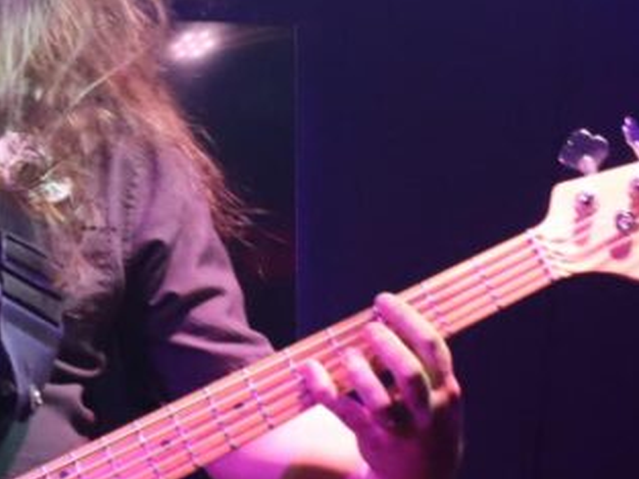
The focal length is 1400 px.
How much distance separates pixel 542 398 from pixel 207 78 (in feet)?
3.83

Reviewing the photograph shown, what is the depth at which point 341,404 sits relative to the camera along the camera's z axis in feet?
5.90

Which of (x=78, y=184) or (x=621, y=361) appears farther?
(x=621, y=361)

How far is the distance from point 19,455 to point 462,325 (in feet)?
2.04

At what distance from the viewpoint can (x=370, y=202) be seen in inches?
143

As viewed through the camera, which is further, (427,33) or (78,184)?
(427,33)

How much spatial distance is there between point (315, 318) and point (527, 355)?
550 millimetres

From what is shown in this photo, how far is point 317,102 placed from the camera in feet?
12.0

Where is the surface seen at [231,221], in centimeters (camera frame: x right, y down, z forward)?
(-21, -4, 340)

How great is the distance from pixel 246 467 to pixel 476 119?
74.7 inches

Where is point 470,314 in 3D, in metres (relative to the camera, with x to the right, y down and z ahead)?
(0.21, 0.10, 1.93)

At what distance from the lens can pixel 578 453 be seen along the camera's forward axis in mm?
3406

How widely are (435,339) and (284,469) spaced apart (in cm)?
37

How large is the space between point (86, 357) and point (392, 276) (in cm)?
171

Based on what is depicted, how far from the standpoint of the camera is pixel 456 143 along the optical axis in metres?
3.70

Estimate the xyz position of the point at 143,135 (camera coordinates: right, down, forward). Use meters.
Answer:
(-0.28, -0.17, 2.23)

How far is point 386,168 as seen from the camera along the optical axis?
3.66 metres

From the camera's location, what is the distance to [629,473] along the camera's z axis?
332 centimetres

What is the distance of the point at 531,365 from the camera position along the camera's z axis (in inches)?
140

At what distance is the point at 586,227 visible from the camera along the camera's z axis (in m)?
2.03
